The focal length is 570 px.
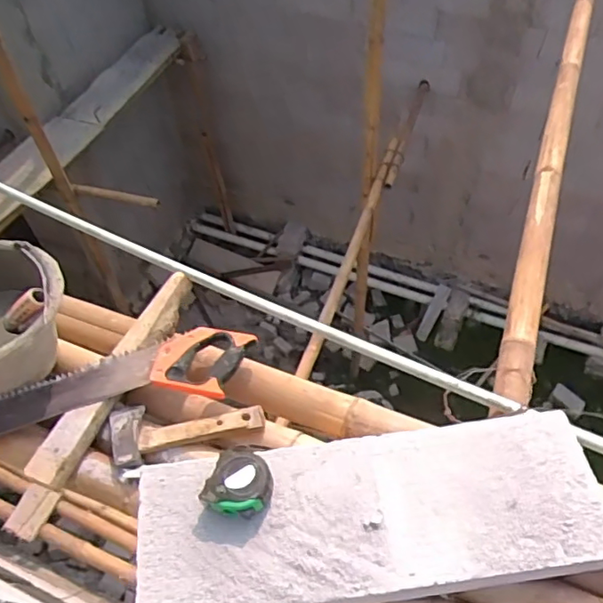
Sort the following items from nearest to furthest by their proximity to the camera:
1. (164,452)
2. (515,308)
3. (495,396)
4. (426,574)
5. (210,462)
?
(426,574) < (210,462) < (164,452) < (495,396) < (515,308)

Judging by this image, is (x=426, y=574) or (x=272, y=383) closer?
(x=426, y=574)

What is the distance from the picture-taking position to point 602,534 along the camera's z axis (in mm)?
695

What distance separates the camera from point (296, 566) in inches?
26.94

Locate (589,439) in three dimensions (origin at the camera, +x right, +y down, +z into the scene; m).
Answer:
(0.456, 0.219, 0.902)

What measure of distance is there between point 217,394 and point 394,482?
0.969 ft

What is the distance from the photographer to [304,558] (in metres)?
0.689

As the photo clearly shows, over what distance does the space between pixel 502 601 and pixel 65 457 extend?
2.053 ft

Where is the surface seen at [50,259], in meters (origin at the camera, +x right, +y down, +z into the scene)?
(-0.395, -0.066, 0.894)

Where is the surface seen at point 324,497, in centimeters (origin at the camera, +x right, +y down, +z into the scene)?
(2.9, 25.3, 73.4)

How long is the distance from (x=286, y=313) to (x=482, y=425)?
453 millimetres

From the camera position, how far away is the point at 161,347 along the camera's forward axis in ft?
3.001

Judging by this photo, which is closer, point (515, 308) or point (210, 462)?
point (210, 462)

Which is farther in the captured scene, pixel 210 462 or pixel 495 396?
pixel 495 396

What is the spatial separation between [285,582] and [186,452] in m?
0.258

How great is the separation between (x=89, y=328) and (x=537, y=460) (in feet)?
2.451

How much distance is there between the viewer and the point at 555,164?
130.6cm

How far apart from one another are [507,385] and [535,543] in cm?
32.8

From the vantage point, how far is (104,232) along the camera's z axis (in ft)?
4.131

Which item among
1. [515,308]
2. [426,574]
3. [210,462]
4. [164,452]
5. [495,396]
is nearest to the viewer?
[426,574]

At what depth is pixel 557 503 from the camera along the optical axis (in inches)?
28.48

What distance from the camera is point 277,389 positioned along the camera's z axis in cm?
93.0

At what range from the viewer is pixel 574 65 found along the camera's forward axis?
152.5 cm
